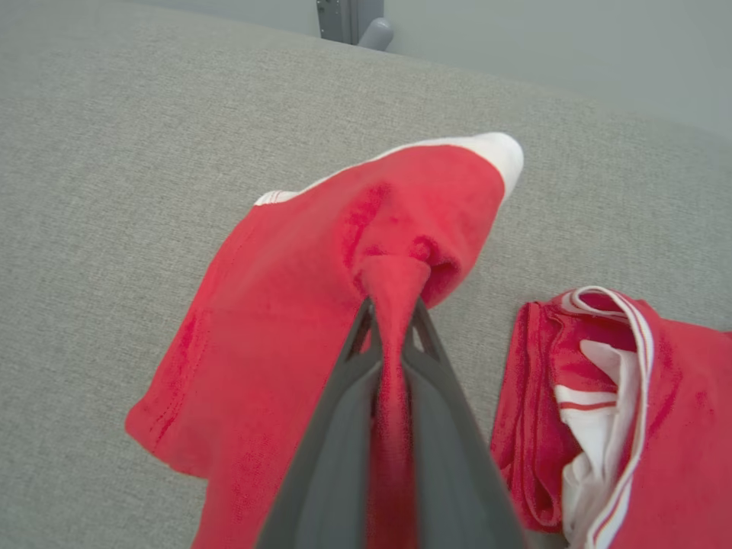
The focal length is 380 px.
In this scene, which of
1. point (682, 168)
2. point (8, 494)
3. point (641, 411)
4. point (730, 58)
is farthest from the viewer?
point (730, 58)

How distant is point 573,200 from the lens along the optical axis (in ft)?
0.861

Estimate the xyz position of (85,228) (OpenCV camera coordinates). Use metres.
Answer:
(-0.179, -0.029, 0.244)

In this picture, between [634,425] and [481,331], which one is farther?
[481,331]

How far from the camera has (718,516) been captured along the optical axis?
0.172 metres

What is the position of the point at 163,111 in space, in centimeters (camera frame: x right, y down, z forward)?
(-14.9, -12.0, 28.0)

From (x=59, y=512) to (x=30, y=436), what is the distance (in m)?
0.044

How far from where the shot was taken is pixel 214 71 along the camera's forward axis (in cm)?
30.1

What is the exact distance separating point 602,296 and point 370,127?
0.191 metres

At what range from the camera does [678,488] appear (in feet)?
0.568

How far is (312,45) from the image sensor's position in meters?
0.320

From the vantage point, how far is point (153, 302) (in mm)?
227

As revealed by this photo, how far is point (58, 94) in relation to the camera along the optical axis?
288 mm

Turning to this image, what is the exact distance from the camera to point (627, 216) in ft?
0.853

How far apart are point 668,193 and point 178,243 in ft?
1.142

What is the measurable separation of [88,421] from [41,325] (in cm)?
6.6

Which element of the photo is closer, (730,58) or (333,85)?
(333,85)

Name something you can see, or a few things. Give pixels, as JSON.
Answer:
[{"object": "red garment", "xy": [271, 305]}]
